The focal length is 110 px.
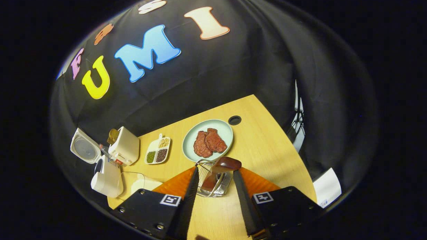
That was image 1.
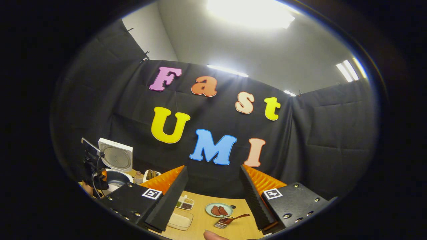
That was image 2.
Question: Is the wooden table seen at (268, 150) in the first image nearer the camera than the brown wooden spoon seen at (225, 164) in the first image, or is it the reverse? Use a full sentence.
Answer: Of the wooden table seen at (268, 150) in the first image and the brown wooden spoon seen at (225, 164) in the first image, the one in front from the camera's view is the brown wooden spoon.

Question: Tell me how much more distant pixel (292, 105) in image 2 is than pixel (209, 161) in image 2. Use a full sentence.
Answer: From the viewpoint, pixel (292, 105) in image 2 is farther than pixel (209, 161) in image 2 by approximately 5.3 in.

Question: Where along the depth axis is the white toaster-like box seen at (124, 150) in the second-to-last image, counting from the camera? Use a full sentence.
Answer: The scene depth at the white toaster-like box seen at (124, 150) in the second-to-last image is 15.9 in.

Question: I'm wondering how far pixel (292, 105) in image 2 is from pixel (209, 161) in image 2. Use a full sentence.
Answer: The distance of pixel (209, 161) in image 2 from pixel (292, 105) in image 2 is about 43.1 in.

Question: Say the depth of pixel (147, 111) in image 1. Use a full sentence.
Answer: Seen from the camera, pixel (147, 111) in image 1 lies at a depth of 24.2 in.

